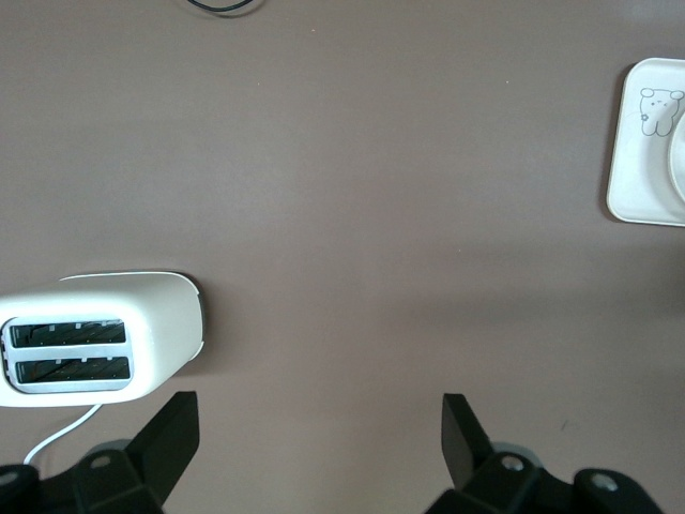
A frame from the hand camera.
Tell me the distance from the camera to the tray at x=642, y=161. 58.0 centimetres.
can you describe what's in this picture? a robot gripper's dark fingers reach in from the bottom over a greyish-brown surface with a white two-slot toaster on the left and a white tray with an animal drawing at the upper right.
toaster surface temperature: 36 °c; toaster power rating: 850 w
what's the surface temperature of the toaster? 36 °c
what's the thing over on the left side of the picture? it's a white toaster with two slots.
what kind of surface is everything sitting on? a plain greyish-brown surface
